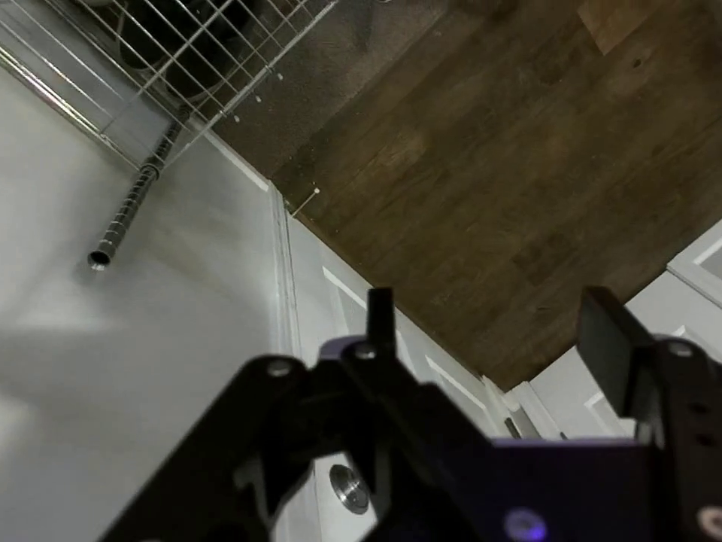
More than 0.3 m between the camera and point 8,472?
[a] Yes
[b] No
[a] Yes
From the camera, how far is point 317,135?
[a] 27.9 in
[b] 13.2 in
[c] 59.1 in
[c] 59.1 in
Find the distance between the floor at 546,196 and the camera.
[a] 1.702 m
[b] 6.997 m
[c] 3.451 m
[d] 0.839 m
[a] 1.702 m
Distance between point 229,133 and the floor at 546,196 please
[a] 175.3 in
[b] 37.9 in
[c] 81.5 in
[b] 37.9 in
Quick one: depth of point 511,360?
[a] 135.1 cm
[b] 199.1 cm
[b] 199.1 cm
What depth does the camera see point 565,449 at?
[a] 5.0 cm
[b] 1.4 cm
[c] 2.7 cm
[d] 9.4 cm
[d] 9.4 cm
